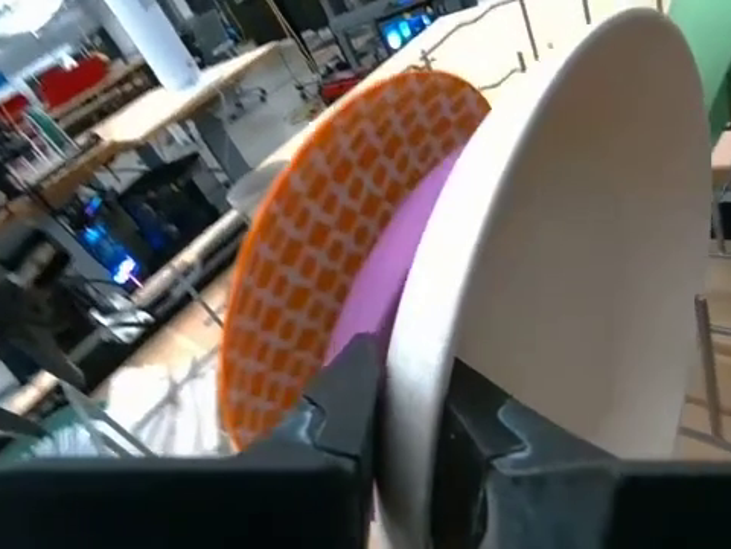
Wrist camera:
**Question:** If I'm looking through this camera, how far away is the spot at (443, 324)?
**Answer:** 7.8 cm.

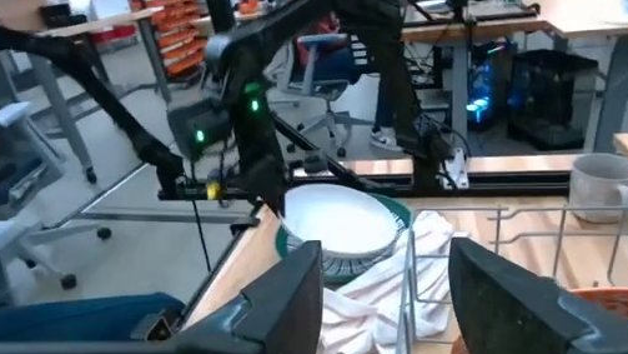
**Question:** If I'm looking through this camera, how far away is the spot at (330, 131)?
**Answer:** 329.2 cm.

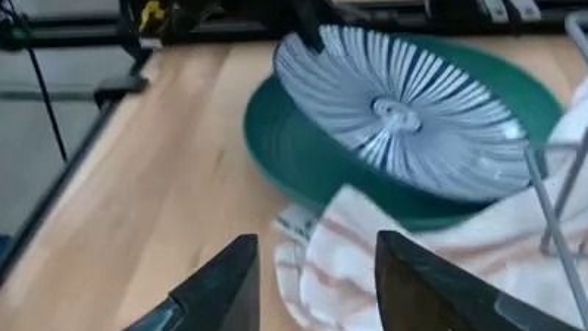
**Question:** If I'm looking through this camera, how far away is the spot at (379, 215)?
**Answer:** 28.4 cm.

